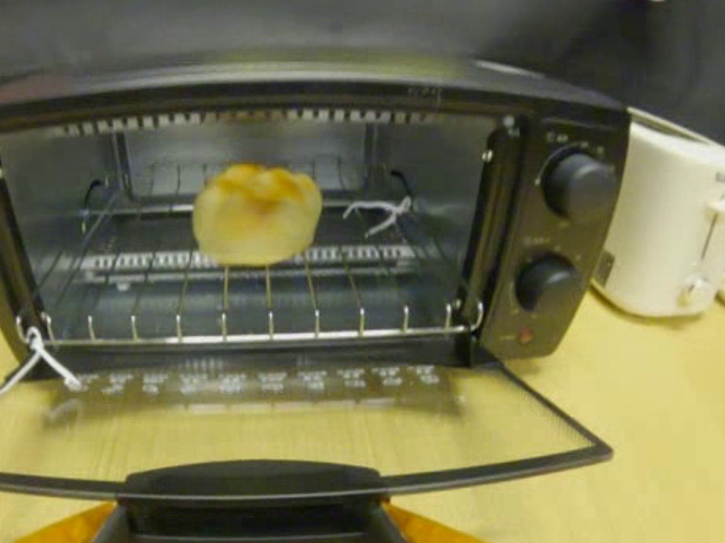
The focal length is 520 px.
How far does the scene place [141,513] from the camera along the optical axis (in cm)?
12.5

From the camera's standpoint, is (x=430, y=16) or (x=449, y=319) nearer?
(x=449, y=319)

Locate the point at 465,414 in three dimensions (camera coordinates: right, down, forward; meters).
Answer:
(0.061, 0.091, 0.281)

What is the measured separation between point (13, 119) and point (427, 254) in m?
0.256

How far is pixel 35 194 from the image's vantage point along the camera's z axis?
238mm

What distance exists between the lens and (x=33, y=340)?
0.236 metres

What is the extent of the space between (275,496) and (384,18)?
1.995 ft

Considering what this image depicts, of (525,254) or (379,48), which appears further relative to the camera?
(379,48)

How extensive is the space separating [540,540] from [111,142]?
439 millimetres

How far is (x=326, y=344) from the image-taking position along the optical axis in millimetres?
281

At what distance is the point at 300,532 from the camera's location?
134 mm

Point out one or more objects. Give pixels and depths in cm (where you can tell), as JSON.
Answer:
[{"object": "white plastic toaster", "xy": [676, 217], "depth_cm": 33.4}, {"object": "wire rack", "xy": [242, 295]}, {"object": "glass drop-down door", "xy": [258, 422]}, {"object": "round golden bread roll", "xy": [258, 213]}]

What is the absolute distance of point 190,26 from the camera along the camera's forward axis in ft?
1.681

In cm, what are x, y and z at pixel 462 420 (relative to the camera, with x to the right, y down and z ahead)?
(5.9, 9.3, 27.6)

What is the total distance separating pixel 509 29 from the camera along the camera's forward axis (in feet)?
1.958

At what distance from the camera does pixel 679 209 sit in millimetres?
330

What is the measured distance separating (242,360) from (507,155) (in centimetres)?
18.5
